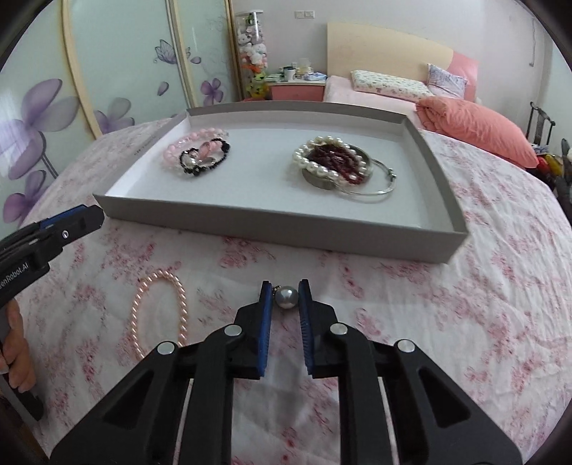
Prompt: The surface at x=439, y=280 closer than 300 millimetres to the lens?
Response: Yes

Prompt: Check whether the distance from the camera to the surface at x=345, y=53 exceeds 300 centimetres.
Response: No

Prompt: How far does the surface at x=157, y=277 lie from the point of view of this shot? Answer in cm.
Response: 13.7

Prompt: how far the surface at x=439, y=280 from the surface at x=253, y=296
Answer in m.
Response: 0.126

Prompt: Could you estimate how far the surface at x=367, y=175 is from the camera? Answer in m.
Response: 0.180

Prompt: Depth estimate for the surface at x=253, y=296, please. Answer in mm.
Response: 129

